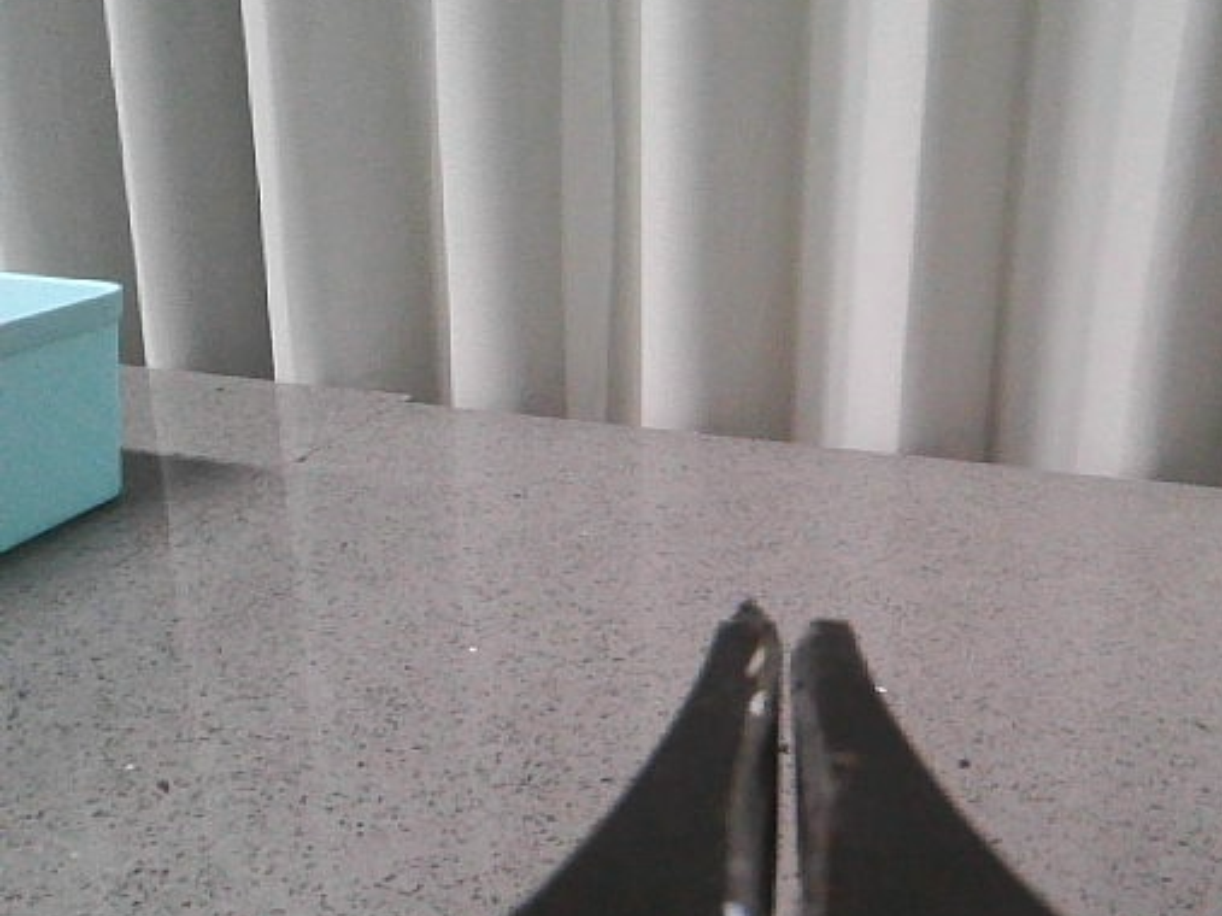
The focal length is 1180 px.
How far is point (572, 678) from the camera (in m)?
0.434
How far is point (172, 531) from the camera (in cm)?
54.4
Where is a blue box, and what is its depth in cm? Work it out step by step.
Location: (61, 413)
Edge pixels: (61, 280), (61, 521)
Size in the image = 521 - 280 = 241 px
Physical size ≈ 11.5 cm
Distance from the camera = focal length * physical size / size in the image = 1180 * 11.5 / 241 = 56.3 cm
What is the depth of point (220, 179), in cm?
76.2
